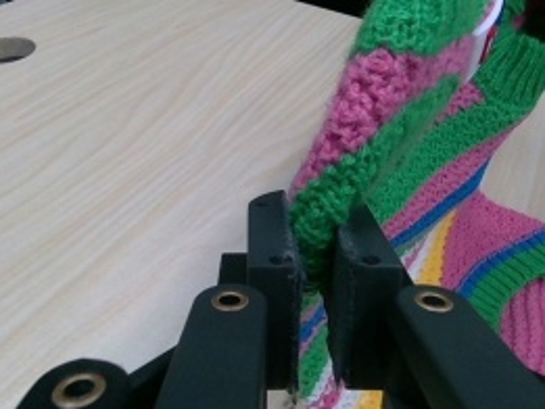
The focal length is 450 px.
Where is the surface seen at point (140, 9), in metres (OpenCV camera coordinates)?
(-0.130, -0.192, 0.437)

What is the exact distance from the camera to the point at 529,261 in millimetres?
233

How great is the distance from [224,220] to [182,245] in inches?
1.11

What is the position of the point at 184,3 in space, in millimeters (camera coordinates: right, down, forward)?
(-90, -206, 455)

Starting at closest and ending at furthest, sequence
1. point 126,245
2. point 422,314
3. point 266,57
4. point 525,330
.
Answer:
point 422,314, point 525,330, point 126,245, point 266,57

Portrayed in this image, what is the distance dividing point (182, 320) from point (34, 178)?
0.134m

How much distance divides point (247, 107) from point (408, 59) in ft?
0.821

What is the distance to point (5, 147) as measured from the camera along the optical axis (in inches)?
11.04

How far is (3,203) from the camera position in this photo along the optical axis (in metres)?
0.247

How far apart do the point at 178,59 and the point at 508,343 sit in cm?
30.8

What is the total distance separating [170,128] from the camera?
0.306m

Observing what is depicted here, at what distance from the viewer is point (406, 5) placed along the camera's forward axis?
0.288ft

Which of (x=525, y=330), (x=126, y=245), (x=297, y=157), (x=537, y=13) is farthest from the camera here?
(x=297, y=157)

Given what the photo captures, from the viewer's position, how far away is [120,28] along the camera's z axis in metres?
0.405

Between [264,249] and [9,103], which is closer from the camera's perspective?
[264,249]

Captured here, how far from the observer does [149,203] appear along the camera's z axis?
0.255 m

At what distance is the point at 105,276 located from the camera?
0.219 metres

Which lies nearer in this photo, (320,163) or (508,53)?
(320,163)

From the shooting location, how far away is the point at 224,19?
1.426 ft

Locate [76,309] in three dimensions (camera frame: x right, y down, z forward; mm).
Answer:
(-90, 48, 205)

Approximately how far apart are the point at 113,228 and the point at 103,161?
0.057 m

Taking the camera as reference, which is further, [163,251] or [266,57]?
[266,57]
